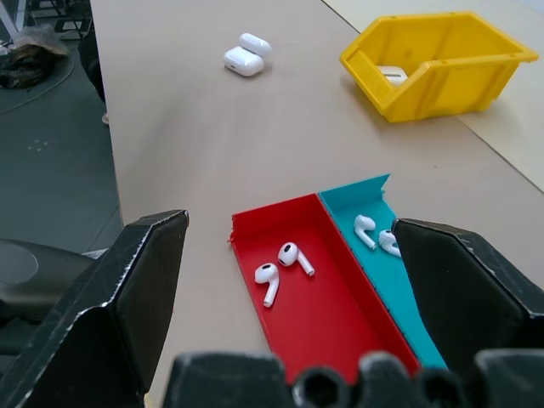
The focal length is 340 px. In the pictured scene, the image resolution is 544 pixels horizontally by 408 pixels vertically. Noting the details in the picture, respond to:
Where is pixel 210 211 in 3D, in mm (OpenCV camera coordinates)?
(-49, 6, 289)

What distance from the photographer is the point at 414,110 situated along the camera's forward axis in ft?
1.21

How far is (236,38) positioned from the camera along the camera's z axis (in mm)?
496

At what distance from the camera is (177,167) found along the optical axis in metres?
0.32

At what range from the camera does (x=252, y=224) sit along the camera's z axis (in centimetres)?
26.1

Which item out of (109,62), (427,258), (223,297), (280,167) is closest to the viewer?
(427,258)

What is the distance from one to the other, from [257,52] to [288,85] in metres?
0.06

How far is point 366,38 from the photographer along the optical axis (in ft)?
1.31

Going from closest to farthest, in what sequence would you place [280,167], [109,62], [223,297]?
[223,297]
[280,167]
[109,62]

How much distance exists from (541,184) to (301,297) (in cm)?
27.0

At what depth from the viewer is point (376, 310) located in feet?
0.72

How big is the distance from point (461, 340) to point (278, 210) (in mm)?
195

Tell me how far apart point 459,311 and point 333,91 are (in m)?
0.39

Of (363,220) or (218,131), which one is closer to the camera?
(363,220)

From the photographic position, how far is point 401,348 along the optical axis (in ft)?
0.66

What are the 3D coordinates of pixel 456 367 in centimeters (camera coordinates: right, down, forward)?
(4.1, 3.5, 7.1)

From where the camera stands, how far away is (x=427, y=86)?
34.3 cm

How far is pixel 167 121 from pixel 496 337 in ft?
1.17

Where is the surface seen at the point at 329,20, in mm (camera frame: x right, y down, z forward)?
(101, -303, 549)

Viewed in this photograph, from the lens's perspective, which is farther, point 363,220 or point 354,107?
point 354,107

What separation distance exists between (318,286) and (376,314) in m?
0.05

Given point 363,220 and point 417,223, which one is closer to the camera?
point 417,223

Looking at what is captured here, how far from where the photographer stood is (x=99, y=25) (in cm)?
51.3
